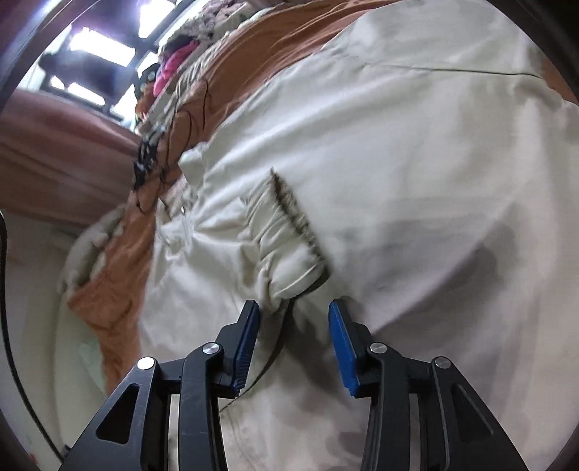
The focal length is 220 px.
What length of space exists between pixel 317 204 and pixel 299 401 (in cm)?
13.1

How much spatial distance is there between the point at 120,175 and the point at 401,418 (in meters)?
1.583

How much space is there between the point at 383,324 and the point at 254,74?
486 millimetres

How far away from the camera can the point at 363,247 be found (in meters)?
0.121

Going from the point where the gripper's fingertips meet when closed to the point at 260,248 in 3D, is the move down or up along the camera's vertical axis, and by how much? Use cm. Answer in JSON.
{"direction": "up", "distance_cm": 3.8}

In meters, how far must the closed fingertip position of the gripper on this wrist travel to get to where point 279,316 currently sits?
0.015

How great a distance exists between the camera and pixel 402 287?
0.099 meters

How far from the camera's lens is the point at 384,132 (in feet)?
0.418

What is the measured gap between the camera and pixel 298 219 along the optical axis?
0.158m

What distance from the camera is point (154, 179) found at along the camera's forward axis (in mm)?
493

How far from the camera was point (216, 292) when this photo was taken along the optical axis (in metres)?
0.209

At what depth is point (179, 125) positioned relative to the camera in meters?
0.436

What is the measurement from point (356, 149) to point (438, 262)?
0.313 ft

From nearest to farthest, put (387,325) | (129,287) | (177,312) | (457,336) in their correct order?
(457,336), (387,325), (177,312), (129,287)

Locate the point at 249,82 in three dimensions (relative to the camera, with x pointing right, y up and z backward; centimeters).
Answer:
(-8.6, 33.8, -34.9)

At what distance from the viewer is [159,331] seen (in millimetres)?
299

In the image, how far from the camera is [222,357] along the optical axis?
0.242ft

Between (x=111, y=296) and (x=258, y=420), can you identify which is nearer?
(x=258, y=420)

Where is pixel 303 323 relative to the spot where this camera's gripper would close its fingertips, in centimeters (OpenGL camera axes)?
(0.6, -0.8, -0.4)

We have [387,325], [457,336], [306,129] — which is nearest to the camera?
[457,336]

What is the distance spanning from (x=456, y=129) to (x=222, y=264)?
214 mm

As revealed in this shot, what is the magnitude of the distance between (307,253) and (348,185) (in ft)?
0.173

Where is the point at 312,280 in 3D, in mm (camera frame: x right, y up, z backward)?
(12, -17, -130)

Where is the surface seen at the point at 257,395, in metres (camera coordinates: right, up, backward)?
(-0.025, -0.106, -0.137)

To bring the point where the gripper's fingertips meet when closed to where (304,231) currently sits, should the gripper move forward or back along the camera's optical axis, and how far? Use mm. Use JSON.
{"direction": "forward", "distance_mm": 22}

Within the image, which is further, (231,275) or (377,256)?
(231,275)

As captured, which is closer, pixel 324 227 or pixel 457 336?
pixel 457 336
